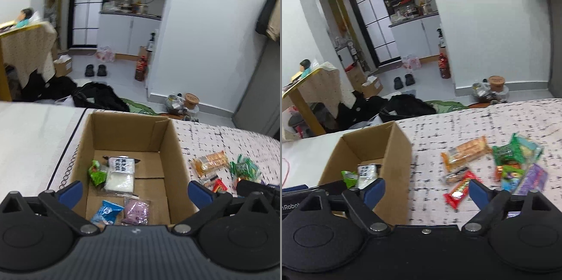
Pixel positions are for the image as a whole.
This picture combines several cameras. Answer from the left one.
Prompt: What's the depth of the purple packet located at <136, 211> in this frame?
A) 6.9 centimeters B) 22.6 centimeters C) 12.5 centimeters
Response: B)

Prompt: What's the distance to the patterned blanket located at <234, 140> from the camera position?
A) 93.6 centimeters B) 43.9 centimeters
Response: B)

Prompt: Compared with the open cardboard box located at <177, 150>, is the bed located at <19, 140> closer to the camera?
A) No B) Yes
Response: A)

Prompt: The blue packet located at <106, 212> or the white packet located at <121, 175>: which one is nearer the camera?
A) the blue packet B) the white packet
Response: A)

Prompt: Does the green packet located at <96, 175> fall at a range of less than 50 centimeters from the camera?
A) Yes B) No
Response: A)

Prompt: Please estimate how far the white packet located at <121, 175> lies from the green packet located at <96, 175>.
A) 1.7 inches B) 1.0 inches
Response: A)

